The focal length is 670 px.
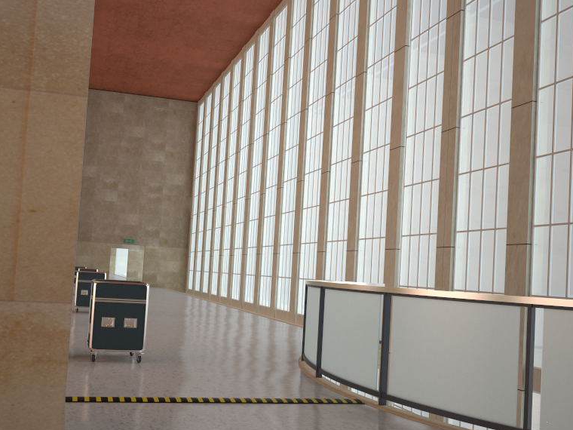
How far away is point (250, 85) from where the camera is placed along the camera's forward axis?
145ft

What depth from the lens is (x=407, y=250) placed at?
2227 centimetres

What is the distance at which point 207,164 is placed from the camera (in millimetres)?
55147

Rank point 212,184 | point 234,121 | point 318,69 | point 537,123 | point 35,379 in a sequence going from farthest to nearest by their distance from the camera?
1. point 212,184
2. point 234,121
3. point 318,69
4. point 537,123
5. point 35,379

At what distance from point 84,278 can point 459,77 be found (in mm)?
14618

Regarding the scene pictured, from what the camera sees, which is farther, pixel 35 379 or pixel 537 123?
pixel 537 123

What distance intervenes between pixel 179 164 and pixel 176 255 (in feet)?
27.6

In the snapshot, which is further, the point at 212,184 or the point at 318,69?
the point at 212,184

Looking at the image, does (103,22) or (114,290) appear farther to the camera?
(103,22)

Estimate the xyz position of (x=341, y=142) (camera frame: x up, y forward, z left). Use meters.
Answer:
(3.06, 28.43, -2.32)

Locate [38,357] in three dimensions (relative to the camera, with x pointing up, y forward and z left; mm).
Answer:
(-1377, 6315, 2400)

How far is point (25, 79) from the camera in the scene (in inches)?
255

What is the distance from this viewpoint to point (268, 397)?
10.0 metres

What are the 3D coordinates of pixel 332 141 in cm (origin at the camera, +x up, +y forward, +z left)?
(320, 2938, -201)

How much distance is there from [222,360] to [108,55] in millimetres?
40439

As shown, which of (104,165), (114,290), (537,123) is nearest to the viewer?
(114,290)

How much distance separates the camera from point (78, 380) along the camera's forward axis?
33.8ft

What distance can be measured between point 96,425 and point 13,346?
5.85 feet

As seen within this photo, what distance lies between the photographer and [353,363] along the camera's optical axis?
1068 cm

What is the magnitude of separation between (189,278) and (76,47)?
2131 inches

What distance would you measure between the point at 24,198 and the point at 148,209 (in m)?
54.6

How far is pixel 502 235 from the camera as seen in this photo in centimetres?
1760

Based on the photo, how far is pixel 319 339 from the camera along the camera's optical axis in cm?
1217
